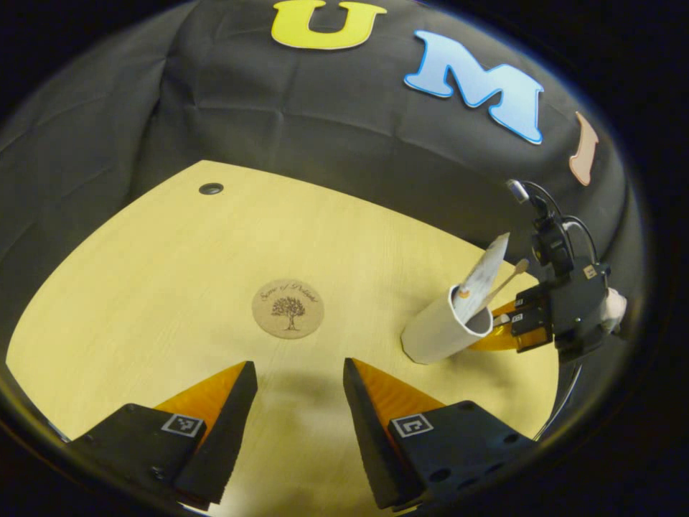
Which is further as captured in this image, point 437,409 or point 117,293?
point 117,293

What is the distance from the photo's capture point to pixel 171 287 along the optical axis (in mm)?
252

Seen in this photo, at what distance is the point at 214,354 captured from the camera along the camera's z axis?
0.711 feet

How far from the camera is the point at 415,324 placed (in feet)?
0.975

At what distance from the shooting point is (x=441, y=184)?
572 mm

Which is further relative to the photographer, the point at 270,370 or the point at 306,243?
the point at 306,243

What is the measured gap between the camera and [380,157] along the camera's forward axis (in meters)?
0.560

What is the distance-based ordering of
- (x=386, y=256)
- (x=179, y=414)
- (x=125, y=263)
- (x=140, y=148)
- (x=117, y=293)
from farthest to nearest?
1. (x=140, y=148)
2. (x=386, y=256)
3. (x=125, y=263)
4. (x=117, y=293)
5. (x=179, y=414)

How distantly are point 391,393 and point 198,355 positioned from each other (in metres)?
0.230

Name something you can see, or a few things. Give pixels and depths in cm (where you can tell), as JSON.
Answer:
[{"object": "wooden desk", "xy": [144, 287], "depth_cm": 23.1}, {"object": "wooden toothbrush", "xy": [509, 275]}, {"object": "round cork coaster", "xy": [288, 309], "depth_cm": 29.6}, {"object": "white cup", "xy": [438, 336], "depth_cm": 25.1}]

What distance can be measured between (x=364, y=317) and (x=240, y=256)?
221 mm

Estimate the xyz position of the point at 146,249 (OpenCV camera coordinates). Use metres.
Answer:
(-0.327, -0.019, 0.272)

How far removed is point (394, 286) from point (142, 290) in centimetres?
41.1

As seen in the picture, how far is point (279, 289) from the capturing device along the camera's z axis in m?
0.314

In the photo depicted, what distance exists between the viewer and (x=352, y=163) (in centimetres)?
58.1

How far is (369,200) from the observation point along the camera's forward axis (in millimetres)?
642

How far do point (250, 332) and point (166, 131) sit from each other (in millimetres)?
879

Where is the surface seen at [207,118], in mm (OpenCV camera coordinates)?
(-414, -532, 504)
